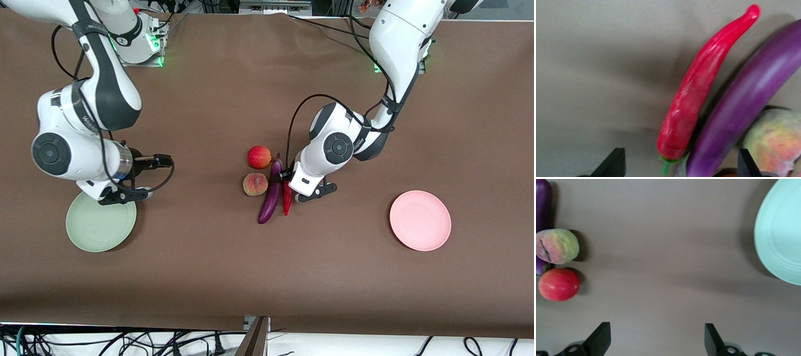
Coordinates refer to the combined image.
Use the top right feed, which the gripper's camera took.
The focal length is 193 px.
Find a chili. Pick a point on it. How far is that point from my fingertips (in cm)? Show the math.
Where the fingertips would meet: pixel (682, 153), depth ≈ 16.4 cm
Chili: pixel (703, 83), depth ≈ 17.2 cm
Ahead = object depth - fingertip depth = 17.2 - 16.4 = 0.8 cm
Right of the fingertips ≈ 1.8 cm
Down from the fingertips ≈ -5.9 cm
Straight-line distance = sqrt(ahead^2 + right^2 + down^2) = sqrt(0.8^2 + 1.8^2 + (-5.9)^2) = 6.2 cm
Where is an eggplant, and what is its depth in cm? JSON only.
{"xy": [757, 93], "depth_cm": 16.5}
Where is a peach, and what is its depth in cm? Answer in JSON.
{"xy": [787, 143], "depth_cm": 16.3}
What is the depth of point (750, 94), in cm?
16.6
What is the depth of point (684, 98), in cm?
17.6
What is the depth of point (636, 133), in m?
0.202
